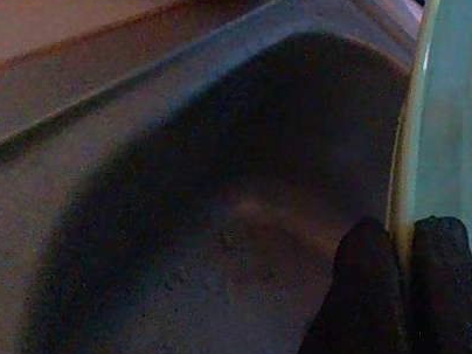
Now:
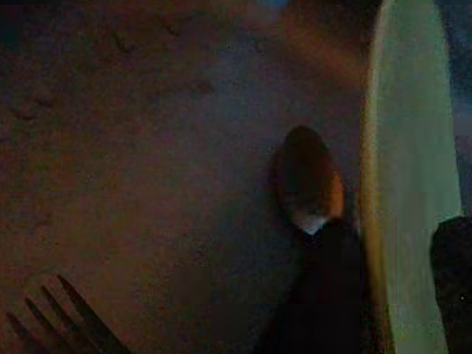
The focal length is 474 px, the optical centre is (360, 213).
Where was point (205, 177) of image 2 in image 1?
[265, 324]
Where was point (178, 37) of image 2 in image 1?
[261, 230]
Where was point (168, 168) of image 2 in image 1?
[244, 315]
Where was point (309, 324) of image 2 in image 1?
on the gripper
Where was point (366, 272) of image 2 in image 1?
on the gripper
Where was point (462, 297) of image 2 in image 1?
on the gripper
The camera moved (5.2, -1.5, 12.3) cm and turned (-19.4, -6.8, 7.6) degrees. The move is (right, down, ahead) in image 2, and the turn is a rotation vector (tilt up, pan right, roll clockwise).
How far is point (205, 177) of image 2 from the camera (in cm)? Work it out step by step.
In image 1: (265, 324)
Lens distortion: small
Without the rotation = (265, 324) rotated by (19.4, 6.8, -7.6) degrees = (329, 169)
Parallax in x = 329 − 205 = 124 px
Pixels from centre = 329 − 360 = -31 px
Depth = (focal length × move right − pixels from centre × move ahead) ÷ parallax = (474 × 5.2 − (-31) × 12.3) ÷ 124 = (2464.8 − (-381.3)) ÷ 124 = 2846.1 ÷ 124 = 23.0 cm
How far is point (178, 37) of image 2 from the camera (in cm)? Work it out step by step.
In image 1: (261, 230)
Lens distortion: small
Without the rotation = (261, 230) rotated by (19.4, 6.8, -7.6) degrees = (308, 76)
Parallax in x = 308 − 178 = 130 px
Pixels from centre = 308 − 360 = -52 px
Depth = (focal length × move right − pixels from centre × move ahead) ÷ parallax = (474 × 5.2 − (-52) × 12.3) ÷ 130 = (2464.8 − (-639.6)) ÷ 130 = 3104.4 ÷ 130 = 23.9 cm
